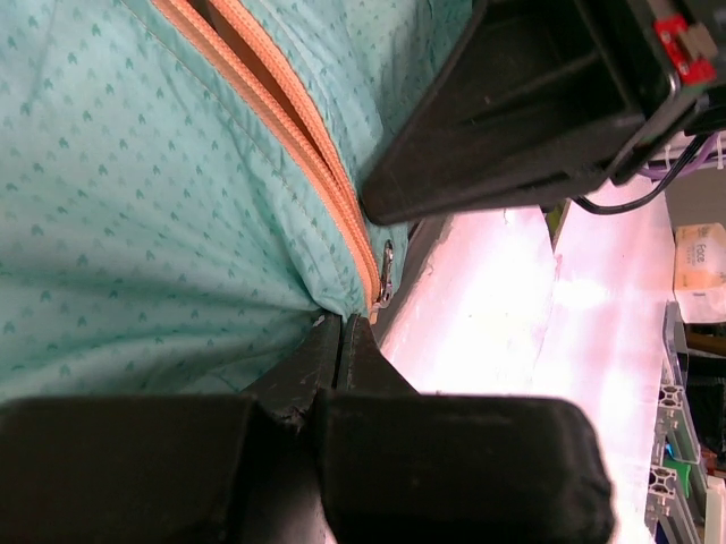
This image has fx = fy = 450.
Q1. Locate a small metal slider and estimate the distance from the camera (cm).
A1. column 386, row 272, 16.5 cm

